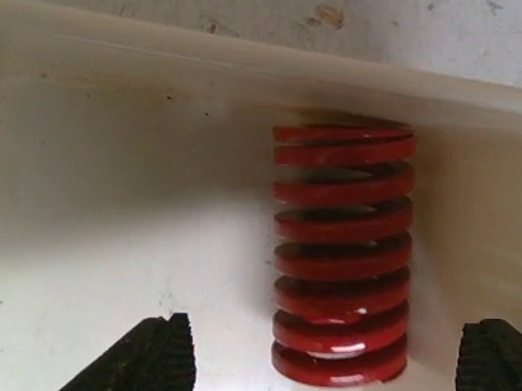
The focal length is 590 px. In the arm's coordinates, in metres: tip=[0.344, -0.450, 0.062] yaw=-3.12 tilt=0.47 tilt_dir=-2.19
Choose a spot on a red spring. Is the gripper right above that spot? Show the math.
Red spring: pixel (340, 324)
Where the gripper would land: (303, 311)
Gap right in the image ≈ 0.007 m
Gap up in the image ≈ -0.002 m
Image right, in the arm's axes = (cos(yaw), sin(yaw)) = (cos(-3.12), sin(-3.12)) = (-1.000, -0.022)
Image up, in the arm's axes = (-sin(yaw), cos(yaw)) = (0.022, -1.000)
Move = gap right * image right + gap up * image up = 0.007 * (-1.000, -0.022) + (-0.002) * (0.022, -1.000) = (-0.007, 0.002) m
Goal = tip + move = (0.344, -0.450) + (-0.007, 0.002) = (0.337, -0.448) m
Distance to move = sqrt((-0.007)^2 + 0.002^2) = 0.007 m
Lined up (within 0.02 m)? 0.007 < 0.02, so yes
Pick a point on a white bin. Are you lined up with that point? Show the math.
White bin: pixel (56, 169)
Where the gripper would land: (303, 311)
Gap right in the image ≈ -0.048 m
Gap up in the image ≈ 0.027 m
Image right, in the arm's axes = (cos(yaw), sin(yaw)) = (cos(-3.12), sin(-3.12)) = (-1.000, -0.022)
Image up, in the arm's axes = (-sin(yaw), cos(yaw)) = (0.022, -1.000)
Move = gap right * image right + gap up * image up = -0.048 * (-1.000, -0.022) + 0.027 * (0.022, -1.000) = (0.049, -0.026) m
Goal = tip + move = (0.344, -0.450) + (0.049, -0.026) = (0.393, -0.476) m
Distance to move = sqrt(0.049^2 + (-0.026)^2) = 0.055 m
Lined up (within 0.02 m)? 0.055 >= 0.02, so no
